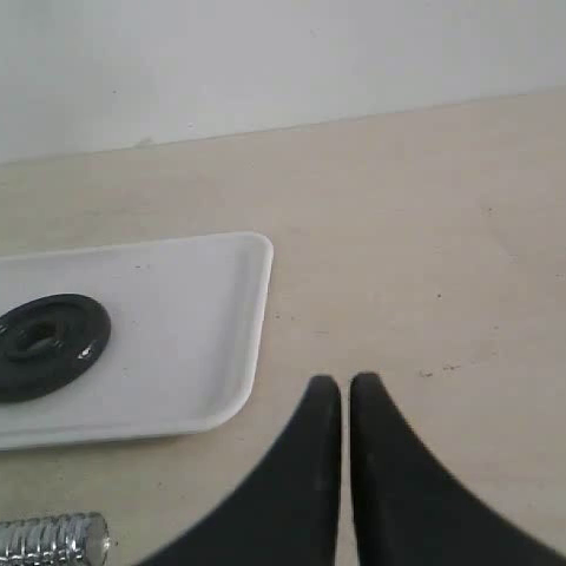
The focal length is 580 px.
**What's the approach-axis offset to the white tray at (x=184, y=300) from the fingertips? Use a full sentence.**
Moving straight along its axis, the tool tip reaches the level of the white tray after 29.0cm.

**So is the white tray left of the fingers, or right of them? Use a full sentence.**
The lateral correction needed for the white tray is to the left.

